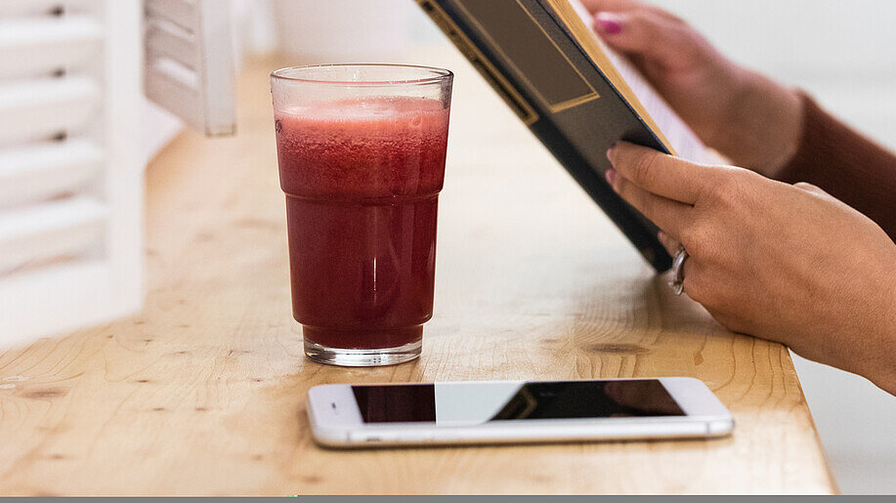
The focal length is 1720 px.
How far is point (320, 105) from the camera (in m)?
0.613
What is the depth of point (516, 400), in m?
0.583
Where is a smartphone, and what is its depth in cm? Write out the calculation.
Location: (513, 411)
Endpoints: (310, 415), (726, 408)
Apparent size = sqrt((726 - 310)**2 + (415 - 408)**2) = 416 px
Actual size ~ 13.8 cm
Distance from the camera = focal length * actual size / apparent size = 1720 * 13.8 / 416 = 57.1 cm
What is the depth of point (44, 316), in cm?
65.4
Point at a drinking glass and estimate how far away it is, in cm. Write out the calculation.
Location: (362, 203)
Endpoints: (361, 63), (362, 364)
Apparent size = sqrt((362 - 361)**2 + (364 - 63)**2) = 301 px
Actual size ~ 10.8 cm
Distance from the camera = focal length * actual size / apparent size = 1720 * 10.8 / 301 = 61.7 cm
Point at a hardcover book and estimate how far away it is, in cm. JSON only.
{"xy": [540, 51], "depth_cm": 67.5}
